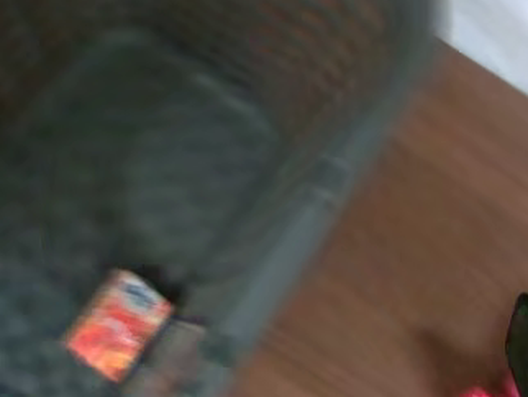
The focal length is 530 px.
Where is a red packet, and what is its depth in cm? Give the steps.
Pixel: (120, 323)
Opposite edges: (90, 303), (145, 345)
Span in the image = √((145 − 90)² + (345 − 303)²) = 69 px
Actual span ≈ 5.7 cm
Distance = focal length × actual span / span in the image = 530 × 5.7 / 69 = 43.8 cm
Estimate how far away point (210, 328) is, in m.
0.267
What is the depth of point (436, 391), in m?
0.503
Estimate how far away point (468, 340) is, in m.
0.524
